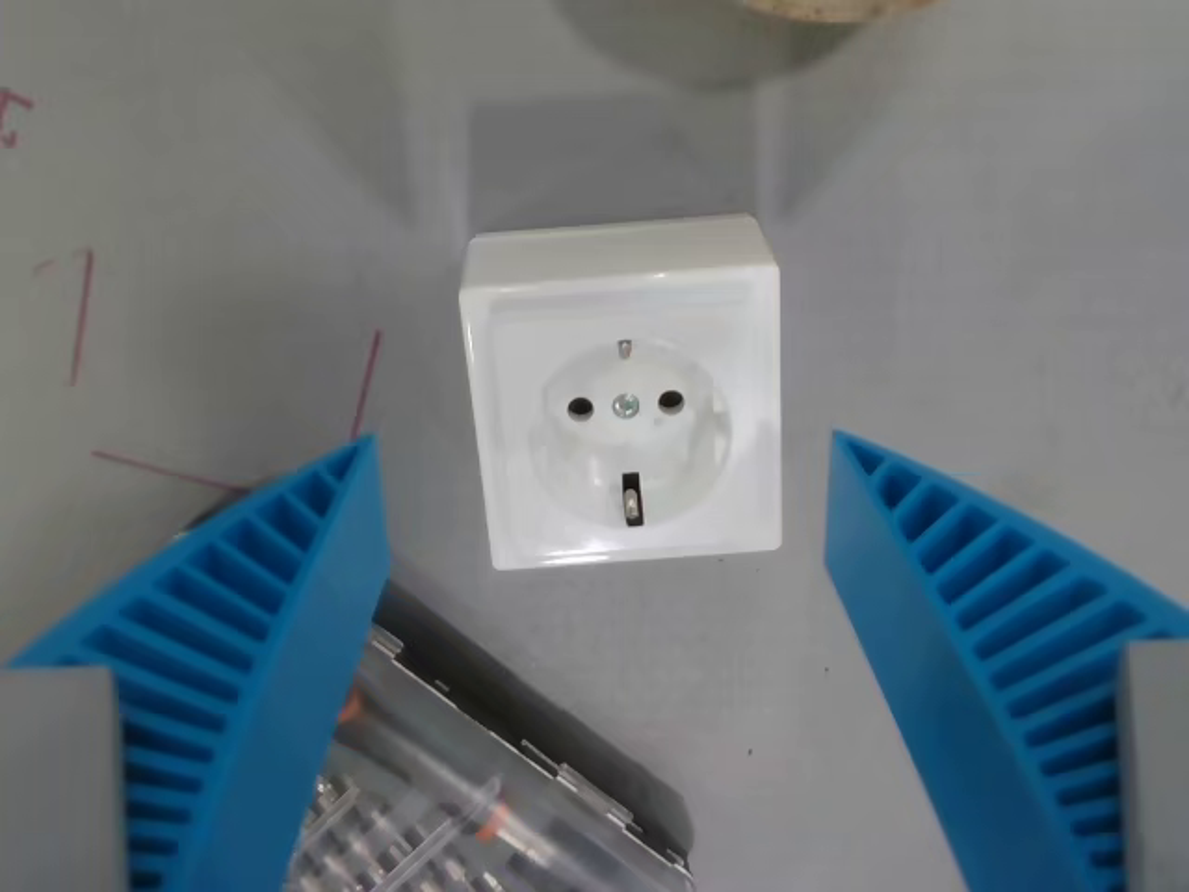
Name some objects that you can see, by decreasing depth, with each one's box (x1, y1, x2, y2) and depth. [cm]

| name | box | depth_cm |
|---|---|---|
| clear plastic case | [286, 628, 695, 892] | 29.3 |
| white power socket | [461, 216, 782, 569] | 23.1 |

